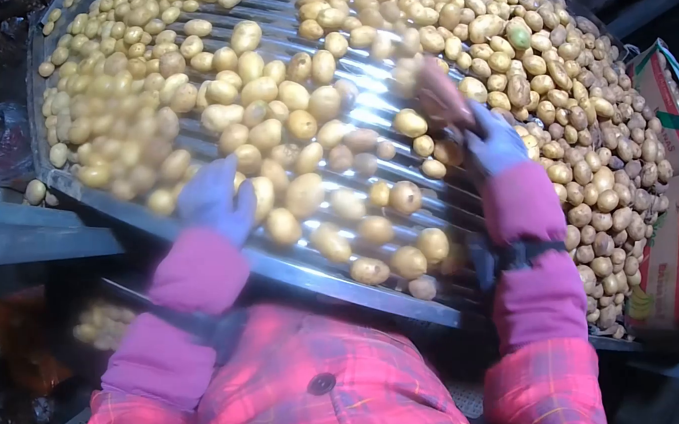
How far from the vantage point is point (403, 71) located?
427mm

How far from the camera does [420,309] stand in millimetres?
389

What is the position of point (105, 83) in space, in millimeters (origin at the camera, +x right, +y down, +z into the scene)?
(-375, -211, 358)

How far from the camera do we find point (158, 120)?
1.258ft

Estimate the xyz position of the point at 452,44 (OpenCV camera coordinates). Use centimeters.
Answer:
(20.8, -30.0, 46.8)

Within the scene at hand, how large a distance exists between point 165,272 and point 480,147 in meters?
0.398

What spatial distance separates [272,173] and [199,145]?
13.3 cm

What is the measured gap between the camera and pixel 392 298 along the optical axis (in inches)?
15.24

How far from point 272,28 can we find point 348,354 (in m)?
0.513

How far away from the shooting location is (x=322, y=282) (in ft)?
1.259

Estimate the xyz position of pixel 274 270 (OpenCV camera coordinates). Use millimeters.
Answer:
(-83, 76, 385)

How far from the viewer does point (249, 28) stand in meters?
0.416

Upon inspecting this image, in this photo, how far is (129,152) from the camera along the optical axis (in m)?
0.368

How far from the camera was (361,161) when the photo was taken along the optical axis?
1.399 ft

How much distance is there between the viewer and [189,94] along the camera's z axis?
38.8 centimetres
